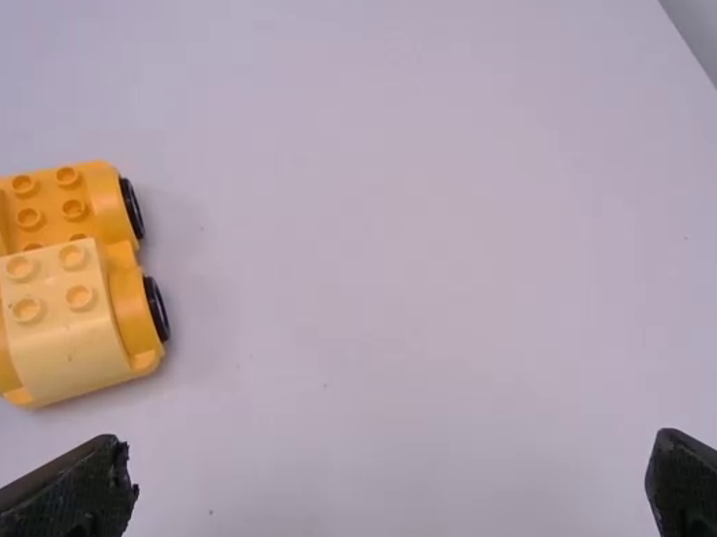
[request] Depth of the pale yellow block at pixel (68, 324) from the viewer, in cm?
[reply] I'd say 18.2 centimeters.
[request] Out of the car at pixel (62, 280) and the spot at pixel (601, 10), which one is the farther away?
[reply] The spot at pixel (601, 10) is farther.
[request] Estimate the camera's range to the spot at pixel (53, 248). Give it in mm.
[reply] Approximately 191 millimeters.
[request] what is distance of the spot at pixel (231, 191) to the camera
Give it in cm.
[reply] 25.7 centimeters, roughly.
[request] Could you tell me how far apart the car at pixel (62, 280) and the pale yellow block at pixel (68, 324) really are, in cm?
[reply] About 1.6 centimeters apart.
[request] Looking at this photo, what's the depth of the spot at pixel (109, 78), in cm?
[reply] Maybe 27.5 centimeters.
